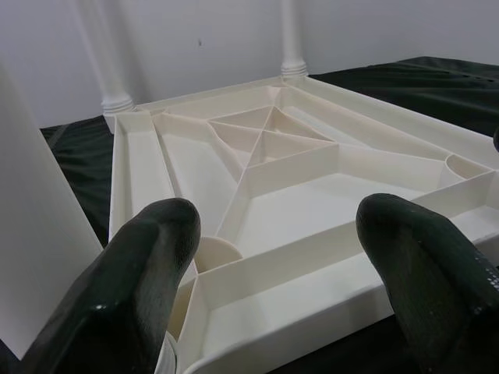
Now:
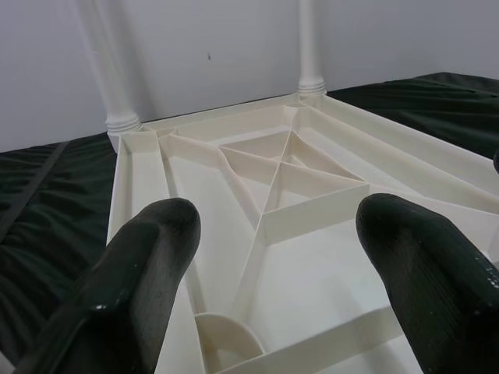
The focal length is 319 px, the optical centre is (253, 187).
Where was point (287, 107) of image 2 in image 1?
[270, 88]
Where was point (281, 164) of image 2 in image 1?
[263, 132]
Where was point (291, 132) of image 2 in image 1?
[274, 107]
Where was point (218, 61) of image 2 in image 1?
[207, 46]
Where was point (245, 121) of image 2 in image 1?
[232, 101]
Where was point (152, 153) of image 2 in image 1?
[146, 132]
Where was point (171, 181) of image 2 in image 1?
[163, 152]
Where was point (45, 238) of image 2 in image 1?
hidden
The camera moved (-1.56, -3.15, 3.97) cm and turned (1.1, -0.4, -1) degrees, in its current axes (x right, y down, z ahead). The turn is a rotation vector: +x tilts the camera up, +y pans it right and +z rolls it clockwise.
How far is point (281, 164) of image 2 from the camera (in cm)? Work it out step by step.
Same point in image 1: (263, 132)
Lens distortion: small
With the camera's turn undone = (263, 132) rotated by (-1.1, 0.4, 1) degrees = (266, 138)
Shift in y = 138 - 164 = -26 px
Pixels from centre = 138 - 187 = -49 px
Depth = (focal length * move down - pixels from centre * move ahead) / shift = (319 * (-3.15) - (-49) * 3.97) / (-26) = (-1004.85 - (-194.53)) / (-26) = -810.32 / (-26) = 31.2 cm
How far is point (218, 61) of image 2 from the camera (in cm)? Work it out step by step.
Same point in image 1: (207, 46)
Lens distortion: small
With the camera's turn undone = (207, 46) rotated by (-1.1, 0.4, 1) degrees = (212, 53)
Shift in y = 53 - 61 = -8 px, too small to triangulate
Depth by eye: about 54.9 cm
